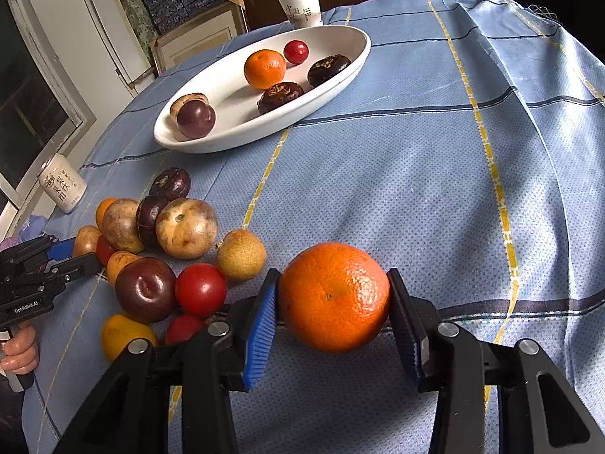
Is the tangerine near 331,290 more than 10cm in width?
no
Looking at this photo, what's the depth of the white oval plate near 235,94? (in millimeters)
313mm
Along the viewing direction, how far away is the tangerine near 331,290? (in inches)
3.8in
